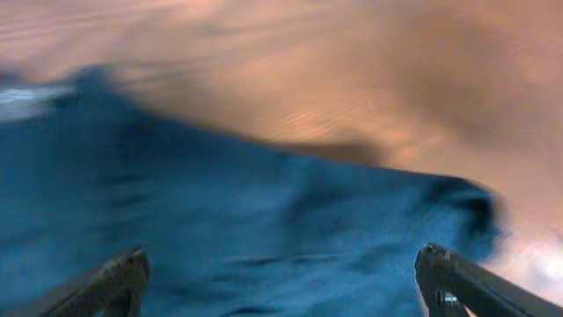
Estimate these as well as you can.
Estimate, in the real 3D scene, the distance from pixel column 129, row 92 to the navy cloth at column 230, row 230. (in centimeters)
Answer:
16.8
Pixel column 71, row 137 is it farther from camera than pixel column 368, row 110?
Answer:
no
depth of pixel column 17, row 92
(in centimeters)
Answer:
25.7
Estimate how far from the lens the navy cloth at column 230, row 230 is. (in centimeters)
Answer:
26.9
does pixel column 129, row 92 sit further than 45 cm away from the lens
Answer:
no
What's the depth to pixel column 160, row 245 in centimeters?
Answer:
25.3
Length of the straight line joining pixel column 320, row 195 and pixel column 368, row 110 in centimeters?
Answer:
13.0
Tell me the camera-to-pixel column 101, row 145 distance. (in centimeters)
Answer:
26.2
